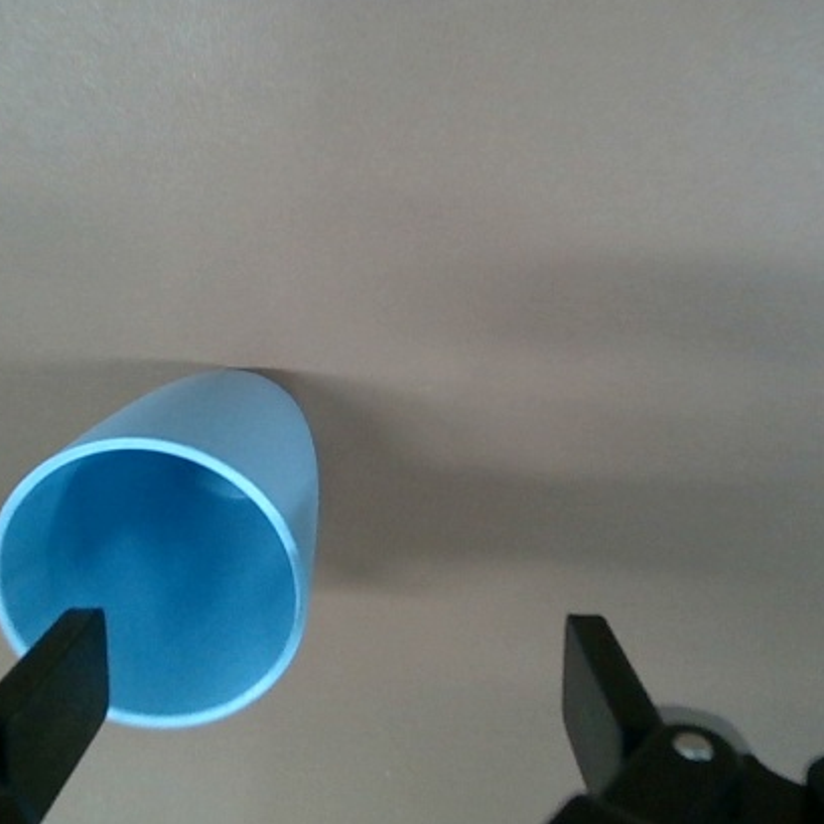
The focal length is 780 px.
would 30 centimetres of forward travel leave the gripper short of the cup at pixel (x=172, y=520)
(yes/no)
no

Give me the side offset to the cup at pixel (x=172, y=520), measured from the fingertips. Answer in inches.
It's 2.6 inches to the left.

